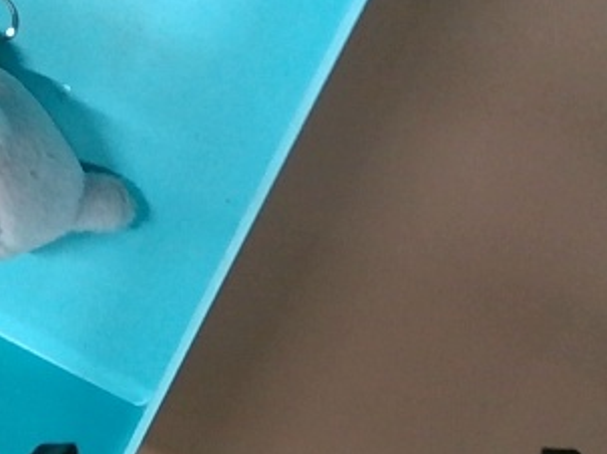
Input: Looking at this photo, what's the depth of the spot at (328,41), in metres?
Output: 0.37 m
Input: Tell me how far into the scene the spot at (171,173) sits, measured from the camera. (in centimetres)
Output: 41 cm
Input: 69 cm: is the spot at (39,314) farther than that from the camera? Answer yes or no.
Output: No
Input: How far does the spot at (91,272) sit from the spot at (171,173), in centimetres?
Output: 8 cm
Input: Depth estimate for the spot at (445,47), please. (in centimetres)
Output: 37 cm
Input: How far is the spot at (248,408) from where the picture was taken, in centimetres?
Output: 45 cm
